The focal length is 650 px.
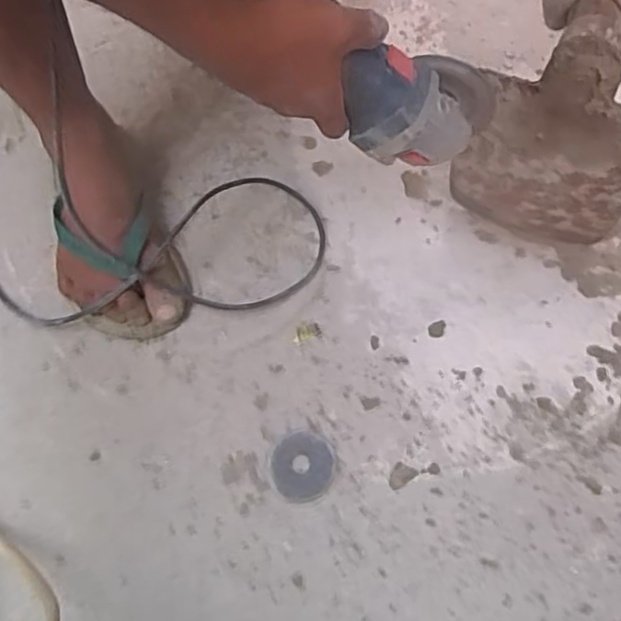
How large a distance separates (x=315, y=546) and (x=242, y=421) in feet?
0.417

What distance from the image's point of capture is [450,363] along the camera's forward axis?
62.6 centimetres

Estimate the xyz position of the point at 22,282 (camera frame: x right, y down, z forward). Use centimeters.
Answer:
(-29.1, -3.2, 70.5)

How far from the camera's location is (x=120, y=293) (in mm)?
647

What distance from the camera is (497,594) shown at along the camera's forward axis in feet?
1.803

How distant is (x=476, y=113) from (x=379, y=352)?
24.3cm

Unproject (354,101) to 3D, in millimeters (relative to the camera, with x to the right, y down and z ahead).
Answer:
(32, -152, 459)

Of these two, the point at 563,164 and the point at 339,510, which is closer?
the point at 563,164

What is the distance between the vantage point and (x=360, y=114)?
0.464 meters

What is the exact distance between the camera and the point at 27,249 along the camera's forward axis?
2.361 ft

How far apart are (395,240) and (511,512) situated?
0.285 m

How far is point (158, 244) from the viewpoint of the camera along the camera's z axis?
66.4 cm

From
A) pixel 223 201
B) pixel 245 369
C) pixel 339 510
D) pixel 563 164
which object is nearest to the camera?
pixel 563 164

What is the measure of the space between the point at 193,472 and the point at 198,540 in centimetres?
5.6

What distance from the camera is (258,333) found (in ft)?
2.164

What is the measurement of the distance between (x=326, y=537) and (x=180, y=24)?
1.382 ft

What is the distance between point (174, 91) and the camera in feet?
2.560

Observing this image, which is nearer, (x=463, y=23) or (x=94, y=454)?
(x=94, y=454)

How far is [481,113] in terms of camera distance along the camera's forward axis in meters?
0.520

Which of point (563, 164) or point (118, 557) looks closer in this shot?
point (563, 164)

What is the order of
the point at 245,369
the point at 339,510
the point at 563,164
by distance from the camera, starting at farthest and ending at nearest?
the point at 245,369 > the point at 339,510 > the point at 563,164

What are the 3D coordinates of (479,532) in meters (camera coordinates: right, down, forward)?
(0.145, 0.186, 0.566)

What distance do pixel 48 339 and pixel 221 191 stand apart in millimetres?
225
